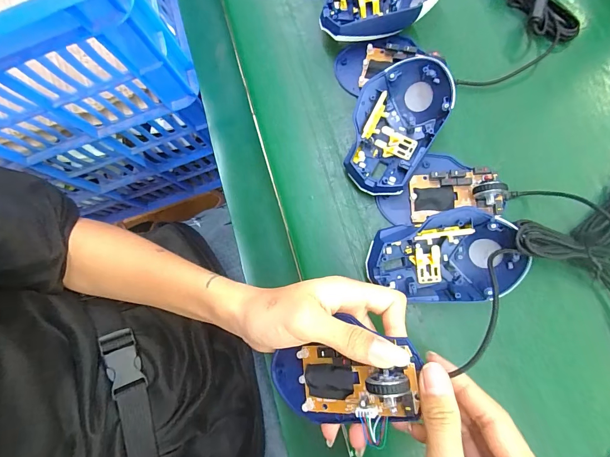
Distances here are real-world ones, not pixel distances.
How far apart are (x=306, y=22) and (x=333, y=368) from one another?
347 mm

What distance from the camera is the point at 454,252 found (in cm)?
29.4

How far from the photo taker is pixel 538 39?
0.313 metres

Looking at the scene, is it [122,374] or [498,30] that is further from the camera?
[498,30]

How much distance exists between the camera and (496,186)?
27.4 cm

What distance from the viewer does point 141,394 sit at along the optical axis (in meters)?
0.307

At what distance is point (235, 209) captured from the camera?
32.6 cm

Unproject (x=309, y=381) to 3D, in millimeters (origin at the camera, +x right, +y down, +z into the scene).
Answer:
(3, 109, 236)

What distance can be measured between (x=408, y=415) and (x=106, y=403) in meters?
0.255

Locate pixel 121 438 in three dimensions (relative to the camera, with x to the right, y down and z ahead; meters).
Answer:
(-0.164, 0.188, 0.297)

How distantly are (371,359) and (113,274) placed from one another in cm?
23.7

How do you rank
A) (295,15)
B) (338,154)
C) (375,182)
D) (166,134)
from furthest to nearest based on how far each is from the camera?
1. (166,134)
2. (295,15)
3. (338,154)
4. (375,182)

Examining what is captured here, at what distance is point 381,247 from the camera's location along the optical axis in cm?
27.3

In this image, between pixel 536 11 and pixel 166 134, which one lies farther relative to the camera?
pixel 166 134

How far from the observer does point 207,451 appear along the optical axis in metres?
0.340

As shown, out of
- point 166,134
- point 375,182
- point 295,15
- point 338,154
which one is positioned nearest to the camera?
point 375,182

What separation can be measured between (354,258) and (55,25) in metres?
0.306

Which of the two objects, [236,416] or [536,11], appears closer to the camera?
[536,11]

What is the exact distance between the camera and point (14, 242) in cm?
25.5

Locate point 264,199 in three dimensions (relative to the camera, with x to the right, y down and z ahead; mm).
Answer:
(-40, -28, 328)

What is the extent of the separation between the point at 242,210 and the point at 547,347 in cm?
29.3

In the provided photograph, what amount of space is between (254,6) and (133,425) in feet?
1.468

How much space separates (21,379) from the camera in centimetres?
24.0
